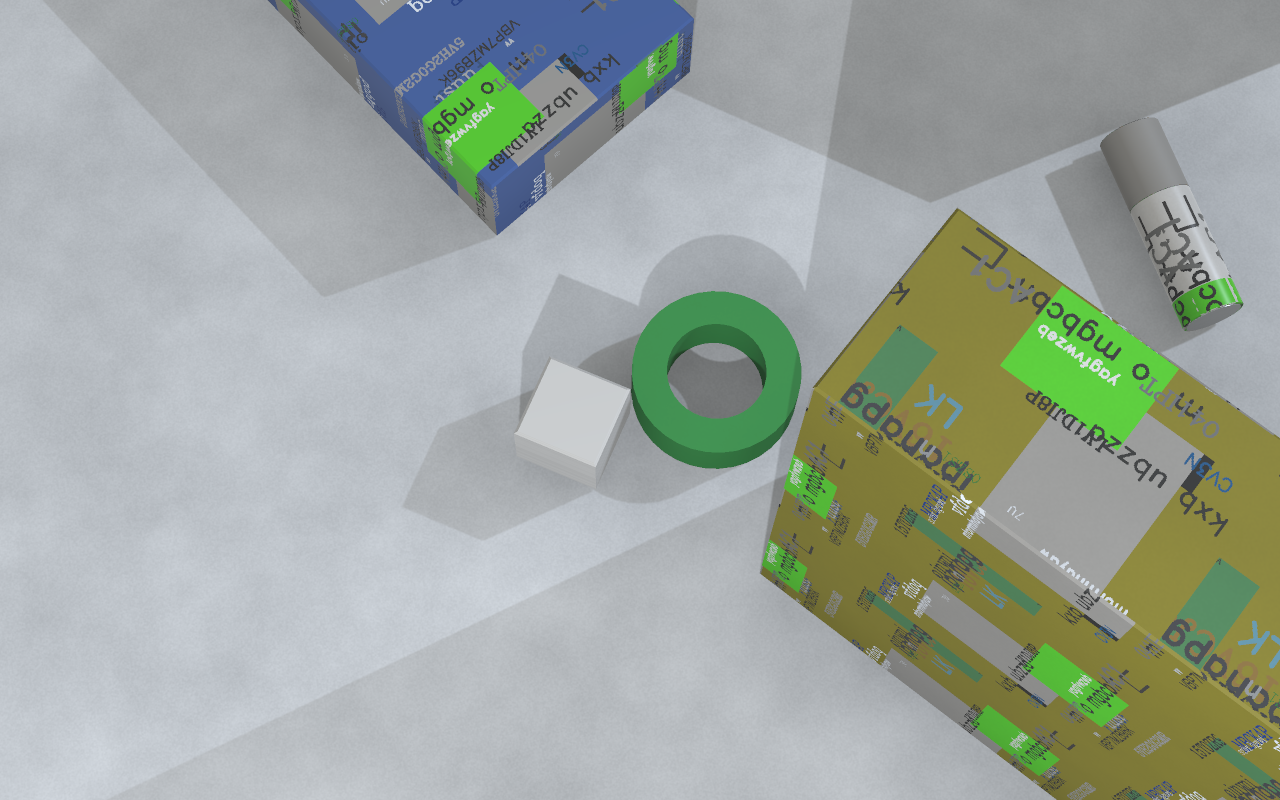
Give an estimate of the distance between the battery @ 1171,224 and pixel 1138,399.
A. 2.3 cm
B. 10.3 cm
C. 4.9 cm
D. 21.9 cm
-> D. 21.9 cm
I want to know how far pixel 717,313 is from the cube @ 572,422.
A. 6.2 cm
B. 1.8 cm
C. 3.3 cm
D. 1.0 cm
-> A. 6.2 cm
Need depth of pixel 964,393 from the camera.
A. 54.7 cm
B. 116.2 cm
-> A. 54.7 cm
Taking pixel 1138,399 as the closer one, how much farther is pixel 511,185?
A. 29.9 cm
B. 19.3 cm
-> B. 19.3 cm
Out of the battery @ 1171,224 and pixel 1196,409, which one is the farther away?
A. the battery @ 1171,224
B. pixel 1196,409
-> A. the battery @ 1171,224
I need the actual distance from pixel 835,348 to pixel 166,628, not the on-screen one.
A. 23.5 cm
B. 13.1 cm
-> A. 23.5 cm
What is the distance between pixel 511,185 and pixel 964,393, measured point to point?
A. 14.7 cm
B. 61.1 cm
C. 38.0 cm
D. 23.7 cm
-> D. 23.7 cm
